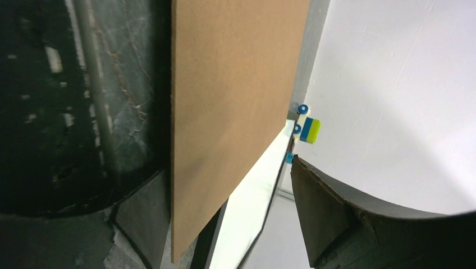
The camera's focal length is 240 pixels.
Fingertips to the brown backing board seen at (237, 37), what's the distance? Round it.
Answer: 8 centimetres
